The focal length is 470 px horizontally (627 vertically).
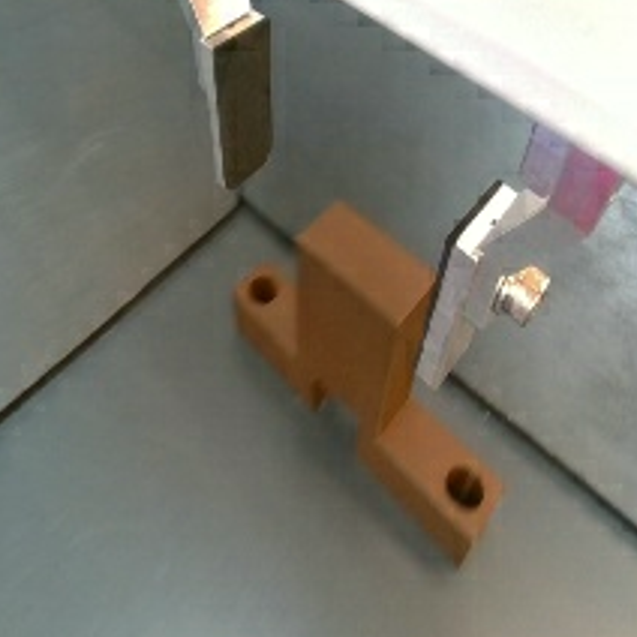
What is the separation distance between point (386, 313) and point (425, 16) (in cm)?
13.0

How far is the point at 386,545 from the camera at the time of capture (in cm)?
25.2

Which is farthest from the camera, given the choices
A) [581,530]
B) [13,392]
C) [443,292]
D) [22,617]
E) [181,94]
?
[181,94]

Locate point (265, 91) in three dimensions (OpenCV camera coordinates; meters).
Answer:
(-0.019, -0.060, 0.167)

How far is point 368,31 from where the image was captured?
0.330m

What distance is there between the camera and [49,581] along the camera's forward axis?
0.772ft

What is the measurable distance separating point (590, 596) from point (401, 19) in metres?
0.252

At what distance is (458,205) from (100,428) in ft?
0.810

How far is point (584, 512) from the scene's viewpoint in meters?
0.265

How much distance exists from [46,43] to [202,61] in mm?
210

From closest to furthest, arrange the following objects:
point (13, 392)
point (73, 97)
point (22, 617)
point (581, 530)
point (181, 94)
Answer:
point (22, 617) < point (581, 530) < point (13, 392) < point (73, 97) < point (181, 94)

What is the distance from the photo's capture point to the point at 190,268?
1.156 ft

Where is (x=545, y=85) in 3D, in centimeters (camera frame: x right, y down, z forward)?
(3.1, -2.4, 6.7)

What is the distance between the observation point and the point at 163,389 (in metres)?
0.298

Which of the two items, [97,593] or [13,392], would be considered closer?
[97,593]

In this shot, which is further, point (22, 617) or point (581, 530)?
point (581, 530)

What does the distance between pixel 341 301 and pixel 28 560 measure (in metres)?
0.196

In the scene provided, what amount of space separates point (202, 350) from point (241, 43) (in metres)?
0.189

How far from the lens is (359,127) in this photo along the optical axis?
1.103 ft

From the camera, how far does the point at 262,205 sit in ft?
1.234

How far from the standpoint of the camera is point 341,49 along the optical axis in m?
0.340

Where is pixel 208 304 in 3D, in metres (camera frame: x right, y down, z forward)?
(-0.079, -0.007, 0.335)

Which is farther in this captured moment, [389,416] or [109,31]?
[109,31]
